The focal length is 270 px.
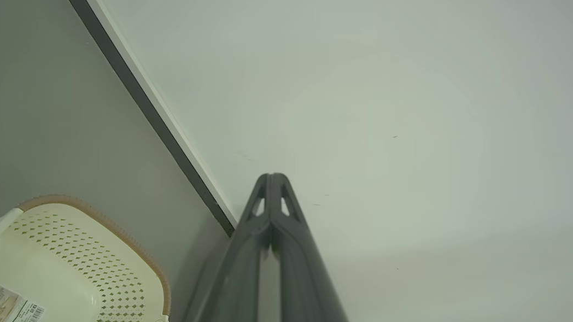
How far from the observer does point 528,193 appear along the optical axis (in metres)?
0.730

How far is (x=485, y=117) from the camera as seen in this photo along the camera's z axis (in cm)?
61.8

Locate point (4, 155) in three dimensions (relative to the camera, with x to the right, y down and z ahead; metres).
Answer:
(-0.438, -0.008, 0.369)

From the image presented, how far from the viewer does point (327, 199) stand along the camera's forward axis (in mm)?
801

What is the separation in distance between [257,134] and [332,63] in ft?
0.819

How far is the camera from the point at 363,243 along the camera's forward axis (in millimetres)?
905

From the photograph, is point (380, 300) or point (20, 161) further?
point (380, 300)

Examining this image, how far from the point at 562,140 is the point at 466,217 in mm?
299

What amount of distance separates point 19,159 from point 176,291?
0.459 metres

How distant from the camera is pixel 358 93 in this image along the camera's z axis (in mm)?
603

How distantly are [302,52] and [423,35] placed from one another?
23.6 centimetres

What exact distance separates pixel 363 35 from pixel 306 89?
156mm

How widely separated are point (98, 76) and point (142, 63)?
10.0 cm

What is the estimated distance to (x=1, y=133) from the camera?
37.1cm

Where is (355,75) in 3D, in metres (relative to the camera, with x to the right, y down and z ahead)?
(0.148, -0.184, 0.580)

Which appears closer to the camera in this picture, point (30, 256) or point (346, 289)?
point (30, 256)

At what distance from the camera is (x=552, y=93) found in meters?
0.572

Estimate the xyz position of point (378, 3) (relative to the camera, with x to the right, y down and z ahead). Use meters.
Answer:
(0.171, -0.294, 0.498)

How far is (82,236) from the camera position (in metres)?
0.382

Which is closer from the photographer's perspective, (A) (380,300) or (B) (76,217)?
(B) (76,217)

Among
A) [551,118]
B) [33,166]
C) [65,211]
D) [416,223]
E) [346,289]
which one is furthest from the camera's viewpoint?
[346,289]

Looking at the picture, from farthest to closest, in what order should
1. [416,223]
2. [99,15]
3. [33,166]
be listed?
[416,223], [99,15], [33,166]

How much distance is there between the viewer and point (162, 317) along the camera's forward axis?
1.442ft
